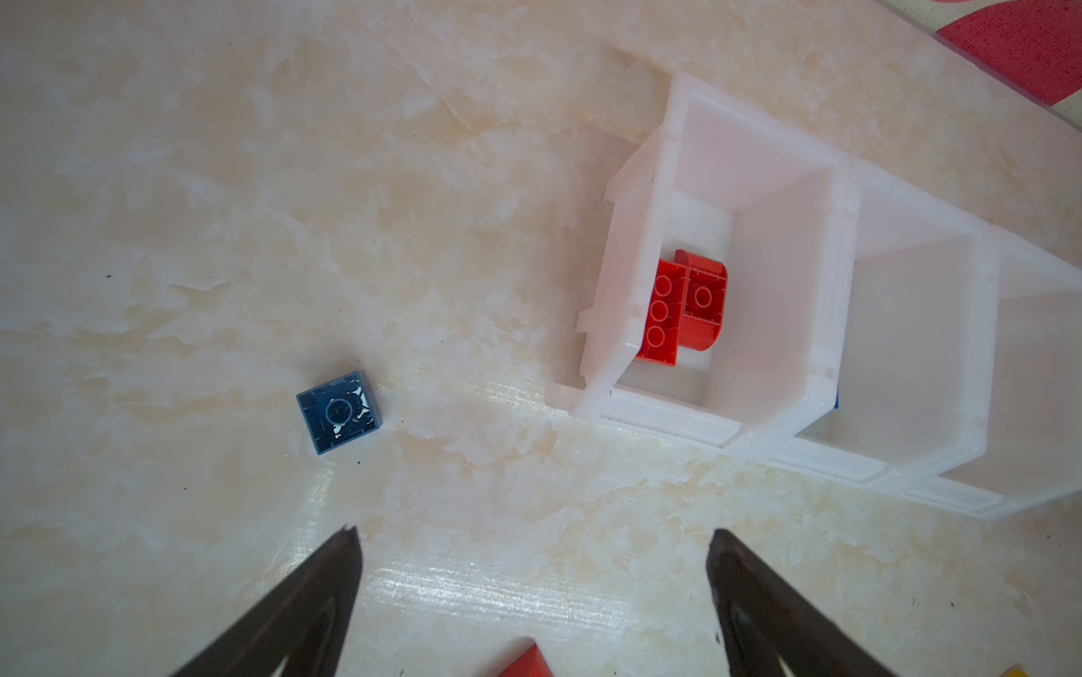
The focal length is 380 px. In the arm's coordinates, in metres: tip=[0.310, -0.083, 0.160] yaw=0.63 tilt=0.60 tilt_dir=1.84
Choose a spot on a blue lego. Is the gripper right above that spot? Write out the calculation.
Blue lego: at (340, 410)
Spot straight below the gripper: (472, 441)
Offset right in the picture: about -0.072 m
Offset up in the picture: about 0.022 m
Picture right, in the arm's axes = (cos(yaw), sin(yaw)) = (cos(0.63), sin(0.63)) = (0.808, 0.589)
Picture up, in the arm's axes = (-sin(yaw), cos(yaw)) = (-0.589, 0.808)
Move = offset right * picture right + offset up * picture up = -0.072 * (0.808, 0.589) + 0.022 * (-0.589, 0.808) = (-0.071, -0.025) m
Target = tip + move = (0.310, -0.083) + (-0.071, -0.025) = (0.239, -0.108) m
Length of the move = sqrt((-0.071)^2 + (-0.025)^2) = 0.075 m
Lined up (within 0.02 m)? 0.075 >= 0.02, so no
